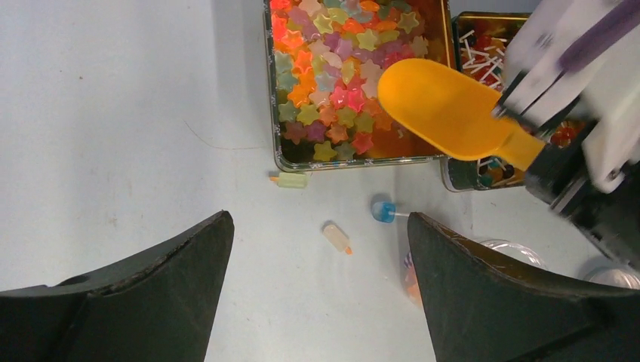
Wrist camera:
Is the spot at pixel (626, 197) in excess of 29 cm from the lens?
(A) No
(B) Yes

A

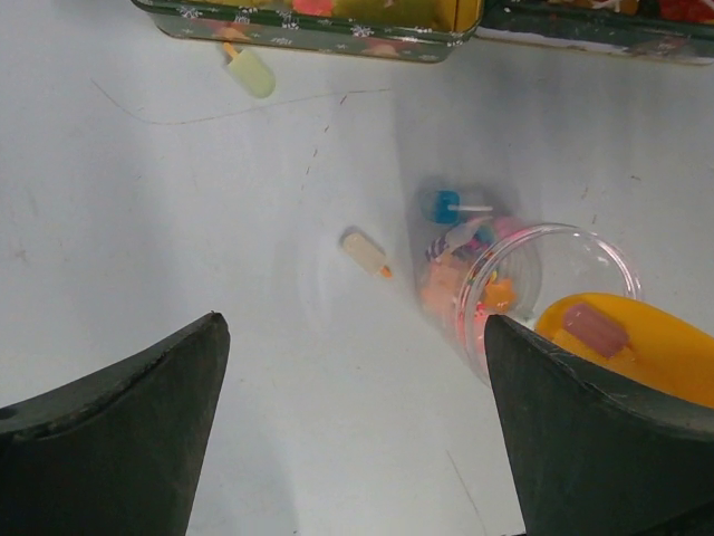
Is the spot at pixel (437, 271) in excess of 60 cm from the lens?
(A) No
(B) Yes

A

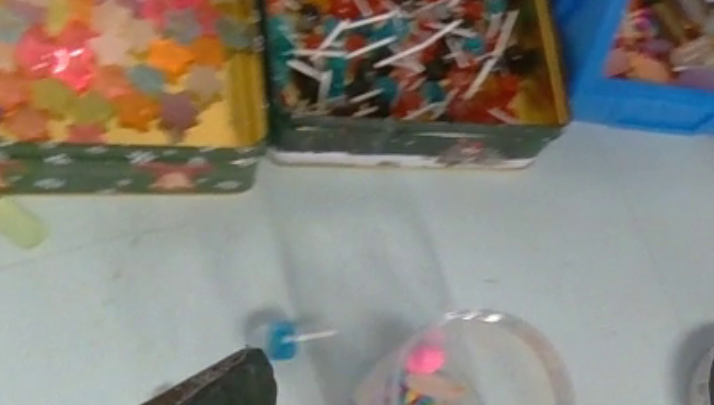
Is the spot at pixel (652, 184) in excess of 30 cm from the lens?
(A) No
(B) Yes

B

